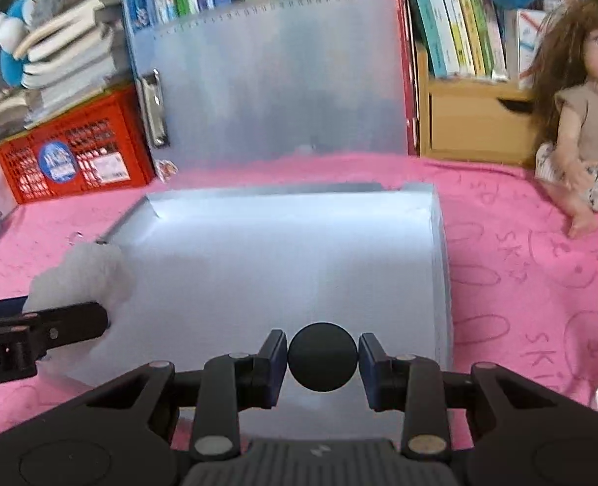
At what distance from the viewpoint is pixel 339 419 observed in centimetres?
17.9

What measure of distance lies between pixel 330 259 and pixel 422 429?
0.731ft

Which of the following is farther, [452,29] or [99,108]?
[99,108]

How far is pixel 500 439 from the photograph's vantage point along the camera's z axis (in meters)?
0.051

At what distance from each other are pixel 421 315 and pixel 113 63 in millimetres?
453

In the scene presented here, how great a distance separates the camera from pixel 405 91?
0.361m

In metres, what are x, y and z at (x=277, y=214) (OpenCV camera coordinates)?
(-0.020, -0.027, 0.338)

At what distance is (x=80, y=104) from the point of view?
41.8 centimetres

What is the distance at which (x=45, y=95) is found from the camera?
0.425 meters

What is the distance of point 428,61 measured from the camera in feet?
1.242

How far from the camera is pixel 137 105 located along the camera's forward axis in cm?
44.7

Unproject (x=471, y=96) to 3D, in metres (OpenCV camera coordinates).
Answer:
(0.191, -0.167, 0.356)

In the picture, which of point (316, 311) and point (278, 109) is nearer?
point (316, 311)

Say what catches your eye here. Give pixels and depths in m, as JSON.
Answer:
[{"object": "small matte black ball", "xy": [322, 363], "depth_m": 0.122}, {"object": "light wooden bookshelf", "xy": [469, 112], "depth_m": 0.364}]

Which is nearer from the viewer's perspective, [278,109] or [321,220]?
[321,220]

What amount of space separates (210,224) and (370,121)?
0.207m

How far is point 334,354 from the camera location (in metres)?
0.122

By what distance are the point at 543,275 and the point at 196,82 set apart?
1.368 ft
